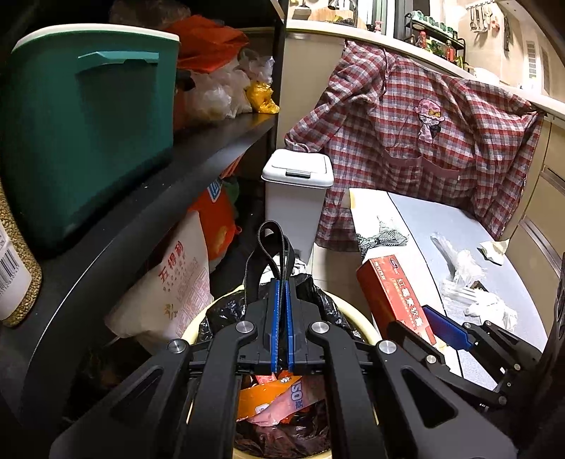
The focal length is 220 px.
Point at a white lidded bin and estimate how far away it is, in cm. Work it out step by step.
Position in the image: (296, 198)
Endpoints: (265, 193), (321, 210)
Span in the image = sqrt((321 - 265)^2 + (210 - 193)^2) = 59 px
True span ≈ 16.4 cm
Distance = focal length * true span / span in the image = 220 * 16.4 / 59 = 61.2 cm
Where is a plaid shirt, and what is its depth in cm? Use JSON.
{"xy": [424, 141], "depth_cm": 57.8}
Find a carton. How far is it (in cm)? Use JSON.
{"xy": [391, 300], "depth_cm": 14.3}
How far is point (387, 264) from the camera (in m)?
0.165
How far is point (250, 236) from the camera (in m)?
0.708
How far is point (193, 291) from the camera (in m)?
0.348
